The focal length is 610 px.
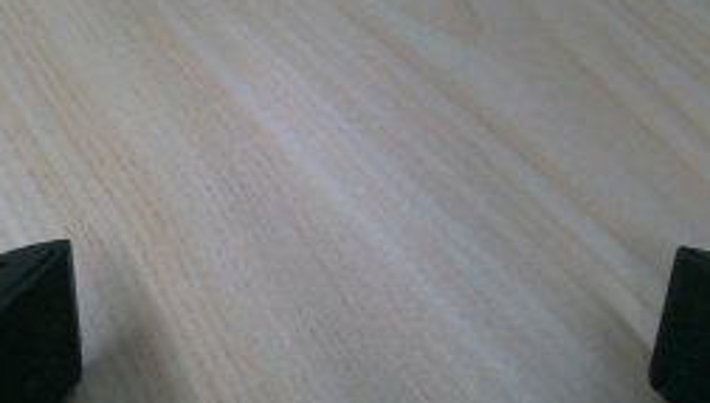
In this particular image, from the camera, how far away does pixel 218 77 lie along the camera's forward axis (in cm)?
12.4

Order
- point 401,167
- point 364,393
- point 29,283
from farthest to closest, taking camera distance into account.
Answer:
point 401,167 → point 364,393 → point 29,283

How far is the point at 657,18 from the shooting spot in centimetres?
14.0

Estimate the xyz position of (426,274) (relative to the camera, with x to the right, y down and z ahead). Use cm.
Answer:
(1.2, 1.3, 10.6)

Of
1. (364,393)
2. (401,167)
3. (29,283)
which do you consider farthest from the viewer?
(401,167)

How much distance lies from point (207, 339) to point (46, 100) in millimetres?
61

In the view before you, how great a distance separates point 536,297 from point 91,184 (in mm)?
82

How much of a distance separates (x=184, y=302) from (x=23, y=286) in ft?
0.123

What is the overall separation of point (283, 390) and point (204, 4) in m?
0.086

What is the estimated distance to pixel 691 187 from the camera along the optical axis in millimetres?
119

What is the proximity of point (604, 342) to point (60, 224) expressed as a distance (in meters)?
0.095

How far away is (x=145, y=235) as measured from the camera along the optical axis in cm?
10.6

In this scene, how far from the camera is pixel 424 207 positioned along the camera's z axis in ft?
0.370

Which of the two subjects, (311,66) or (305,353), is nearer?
(305,353)

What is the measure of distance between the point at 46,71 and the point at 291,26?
0.171ft

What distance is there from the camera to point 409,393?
0.096 meters

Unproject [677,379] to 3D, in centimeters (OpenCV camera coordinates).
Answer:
(4.4, 2.5, 8.8)

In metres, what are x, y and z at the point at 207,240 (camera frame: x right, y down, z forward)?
(-0.026, 0.007, 0.106)

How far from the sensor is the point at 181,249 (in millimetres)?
105

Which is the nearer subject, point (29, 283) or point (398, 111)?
point (29, 283)

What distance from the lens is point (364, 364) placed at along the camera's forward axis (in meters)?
0.098

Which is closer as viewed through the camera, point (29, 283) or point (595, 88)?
point (29, 283)

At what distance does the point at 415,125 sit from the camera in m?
0.122
